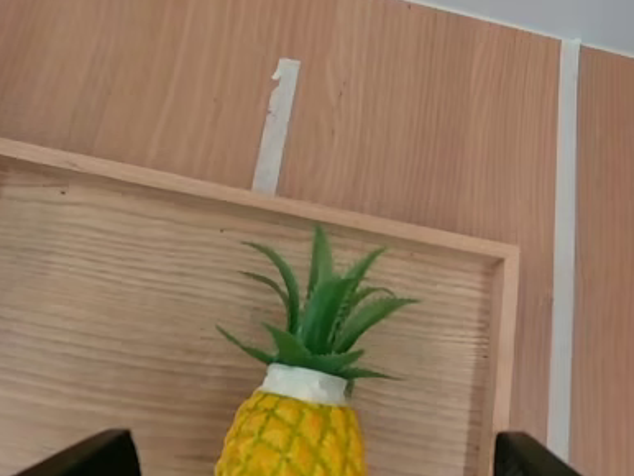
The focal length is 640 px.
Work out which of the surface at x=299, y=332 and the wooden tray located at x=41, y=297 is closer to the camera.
The surface at x=299, y=332.
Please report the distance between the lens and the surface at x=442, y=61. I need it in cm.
Around 37 centimetres.
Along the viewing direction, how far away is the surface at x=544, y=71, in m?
Around 0.38 metres.
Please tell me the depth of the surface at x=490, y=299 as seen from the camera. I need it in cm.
Around 31 centimetres.
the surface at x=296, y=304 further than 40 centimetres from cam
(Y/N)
N.
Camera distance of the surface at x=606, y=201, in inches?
Around 14 inches.
